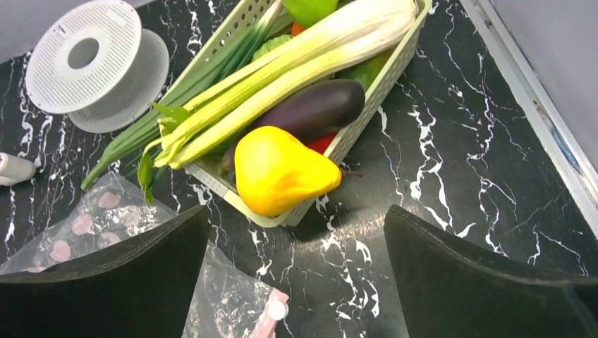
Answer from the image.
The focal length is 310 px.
Q1. Can you tell me whether the surface at (6, 205) or the surface at (166, 217) is closer to the camera?
A1. surface at (166, 217)

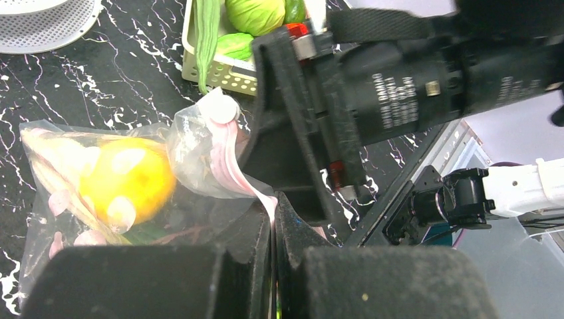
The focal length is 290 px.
Q2. Can you tell me whether the surface at (57, 132) or the surface at (130, 34) is closer to the camera?
A2. surface at (57, 132)

